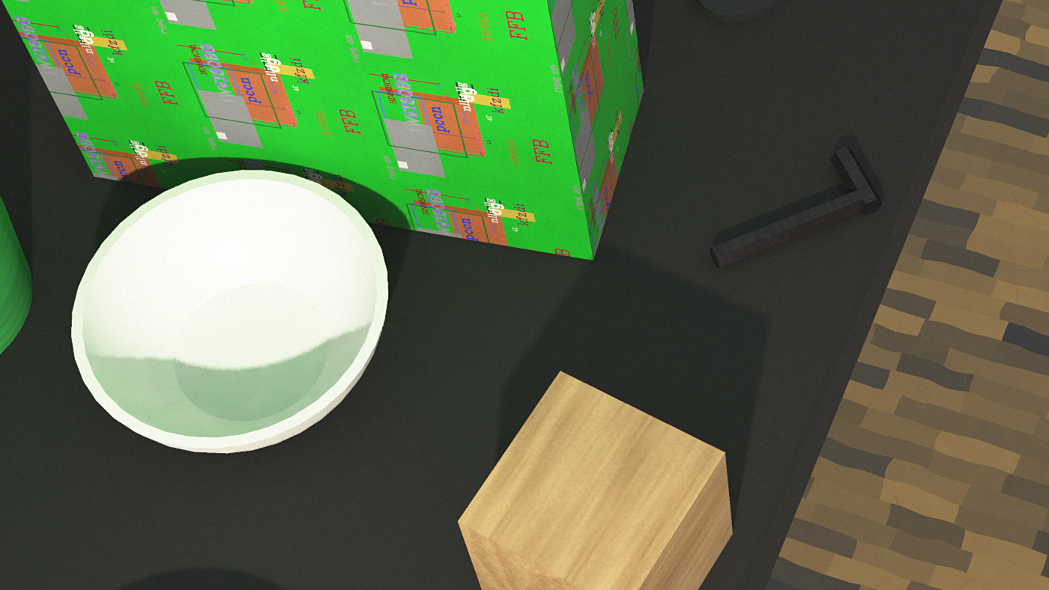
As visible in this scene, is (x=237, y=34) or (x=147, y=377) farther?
(x=147, y=377)

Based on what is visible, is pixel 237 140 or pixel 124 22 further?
pixel 237 140

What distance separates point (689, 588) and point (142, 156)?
20.3 cm

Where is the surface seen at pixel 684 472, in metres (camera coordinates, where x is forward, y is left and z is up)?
(0.505, -0.038, -0.042)

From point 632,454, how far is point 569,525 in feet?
0.077

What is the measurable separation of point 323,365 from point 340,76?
0.083m

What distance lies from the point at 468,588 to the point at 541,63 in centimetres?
13.5

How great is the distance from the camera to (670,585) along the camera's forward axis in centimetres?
51.4

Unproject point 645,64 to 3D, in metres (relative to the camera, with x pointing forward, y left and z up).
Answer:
(0.625, -0.035, 0.067)

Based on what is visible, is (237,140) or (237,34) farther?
(237,140)

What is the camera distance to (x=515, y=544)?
50.1 cm

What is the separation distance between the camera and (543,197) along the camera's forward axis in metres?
0.570

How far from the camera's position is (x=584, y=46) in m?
0.538

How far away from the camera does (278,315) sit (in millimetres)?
591

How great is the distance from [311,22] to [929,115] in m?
0.184

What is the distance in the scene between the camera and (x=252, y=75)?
556 mm

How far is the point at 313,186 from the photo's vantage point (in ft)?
1.907

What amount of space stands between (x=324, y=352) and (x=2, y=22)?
167 millimetres

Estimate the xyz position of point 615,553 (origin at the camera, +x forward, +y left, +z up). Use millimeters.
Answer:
(497, -21, -60)

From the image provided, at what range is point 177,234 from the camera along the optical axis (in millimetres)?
591

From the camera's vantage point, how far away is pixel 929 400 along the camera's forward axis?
53.36 inches
